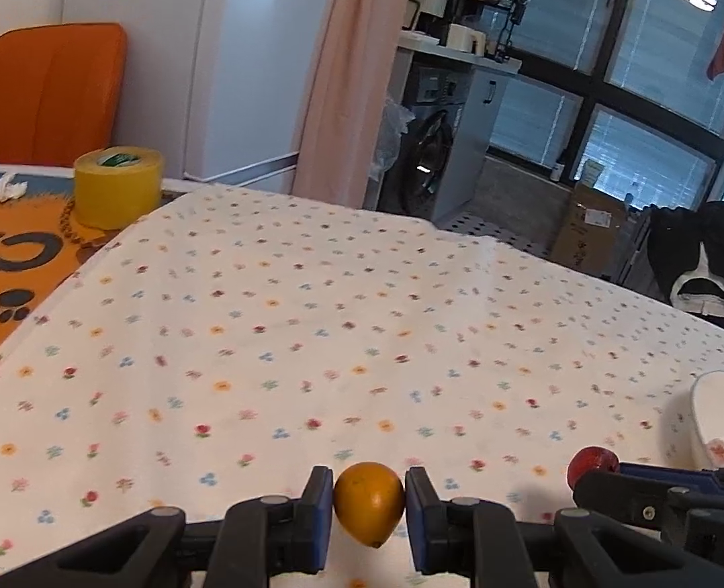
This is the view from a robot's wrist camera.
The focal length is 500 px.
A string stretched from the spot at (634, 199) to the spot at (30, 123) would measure 273.6 cm.
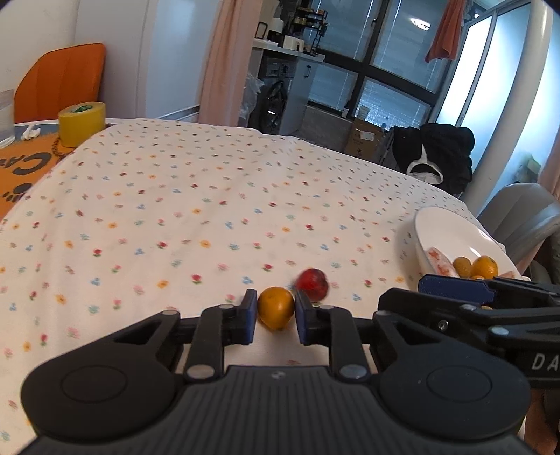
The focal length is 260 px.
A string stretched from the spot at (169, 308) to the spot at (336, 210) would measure 20.3 cm.
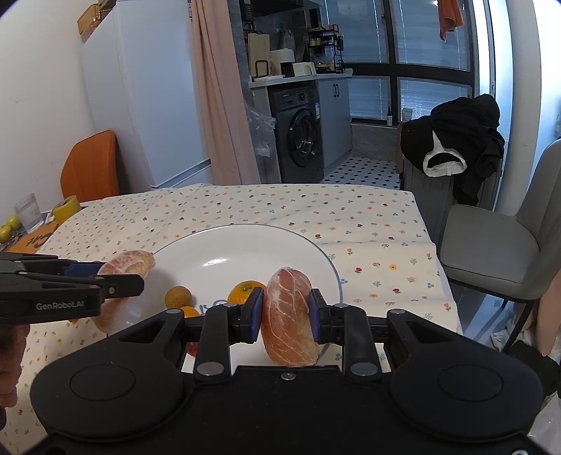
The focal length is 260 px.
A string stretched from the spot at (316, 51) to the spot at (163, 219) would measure 265.1 cm.
